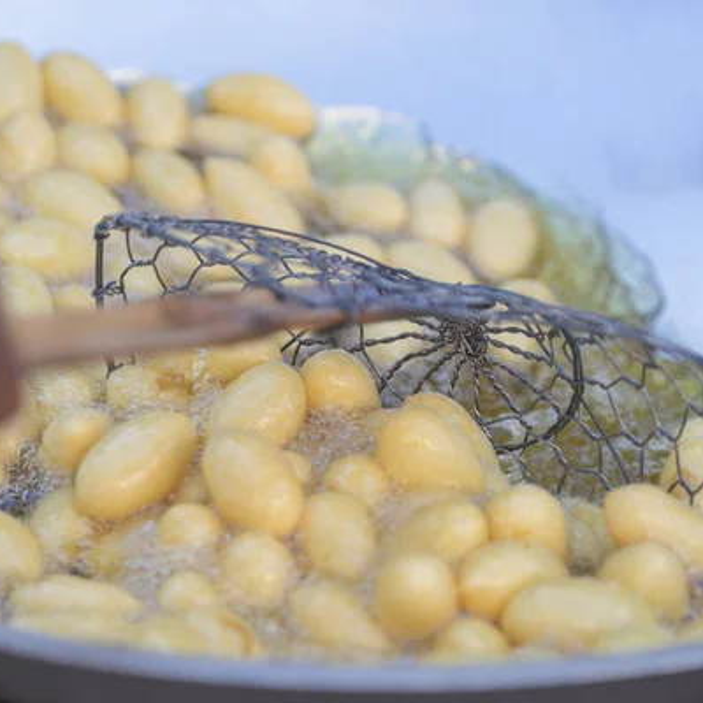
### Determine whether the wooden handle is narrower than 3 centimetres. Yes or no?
yes

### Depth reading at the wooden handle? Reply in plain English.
I'd estimate 65.5 centimetres.

